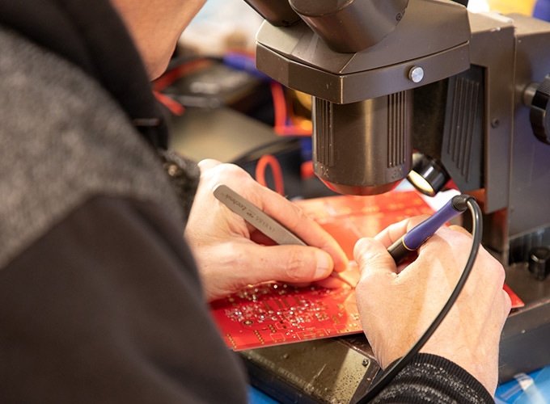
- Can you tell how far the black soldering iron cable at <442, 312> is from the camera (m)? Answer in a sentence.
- The black soldering iron cable at <442, 312> lies at roughly 0.625 m from the camera.
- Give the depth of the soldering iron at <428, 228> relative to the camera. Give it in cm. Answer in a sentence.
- Looking through the camera, the soldering iron at <428, 228> is about 70.2 cm away.
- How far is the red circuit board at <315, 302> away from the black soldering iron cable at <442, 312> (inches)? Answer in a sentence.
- The black soldering iron cable at <442, 312> lies at a distance from the red circuit board at <315, 302> of about 5.2 in.
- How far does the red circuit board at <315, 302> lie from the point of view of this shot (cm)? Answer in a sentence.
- Measured from the camera, the red circuit board at <315, 302> is 74.0 cm away.
